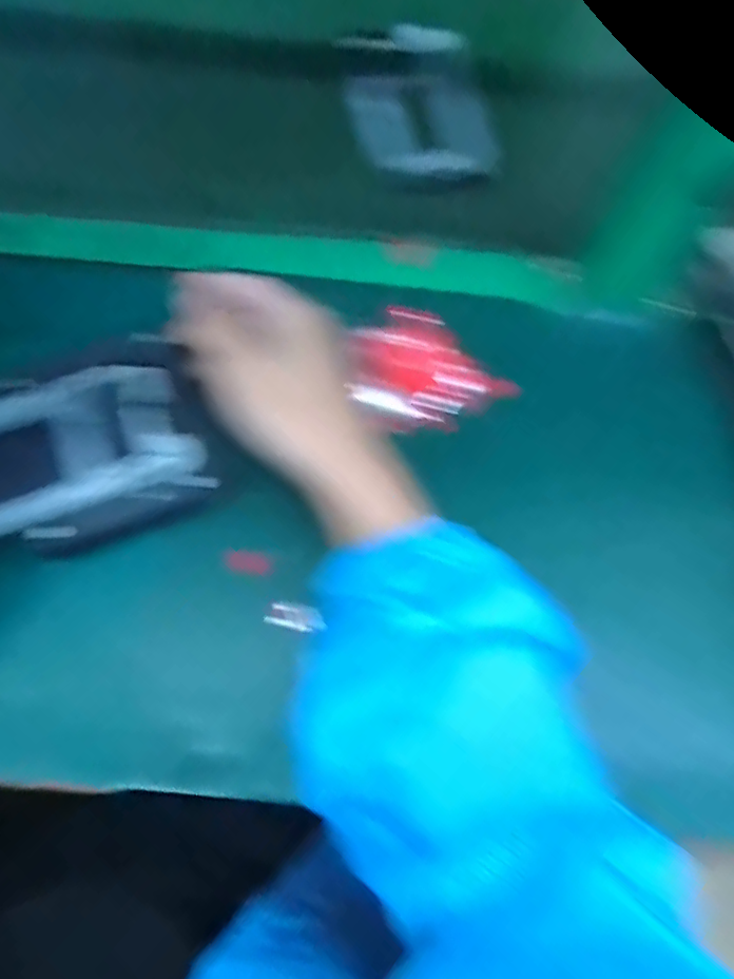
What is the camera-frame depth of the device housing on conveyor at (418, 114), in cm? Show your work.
Edges: (344, 106), (487, 106)
True span across the view ≈ 10.7 cm
Apparent span = 487 - 344 = 143 px
Focal length ≈ 620 px
Distance from the camera = focal length * true span / apparent span = 620 * 10.7 / 143 = 46.4 cm
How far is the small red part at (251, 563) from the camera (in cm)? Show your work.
Edges: (224, 559), (272, 566)
True span across the view ≈ 2.6 cm
Apparent span = sqrt((272 - 224)^2 + (566 - 559)^2) = 49 px
Distance from the camera = focal length * true span / apparent span = 620 * 2.6 / 49 = 32.9 cm
